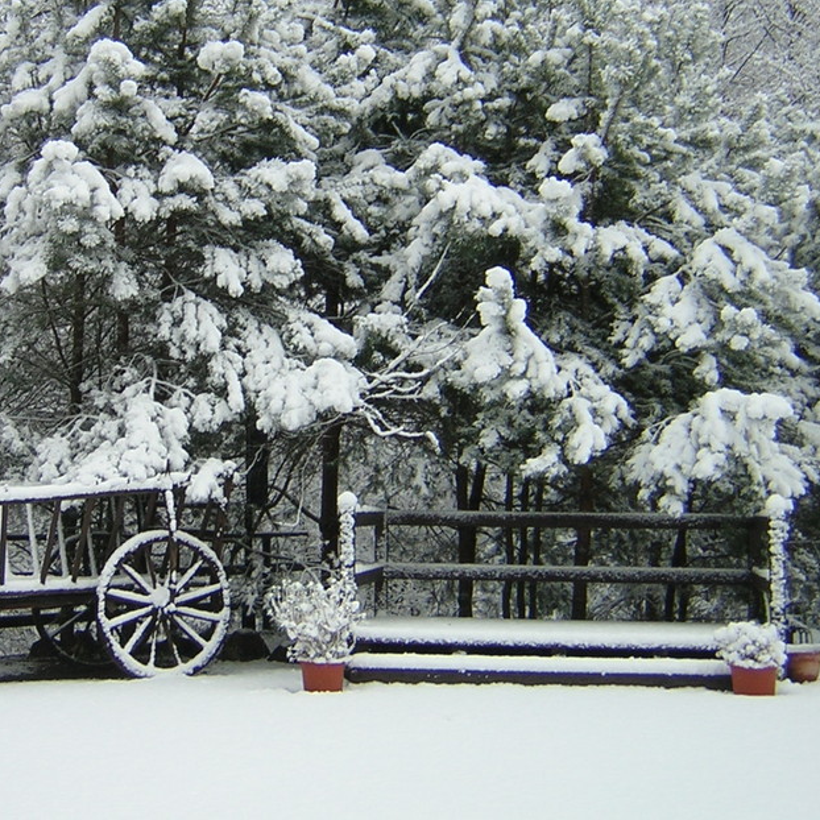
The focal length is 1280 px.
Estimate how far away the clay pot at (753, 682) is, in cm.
885.9
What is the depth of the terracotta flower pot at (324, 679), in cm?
907.0
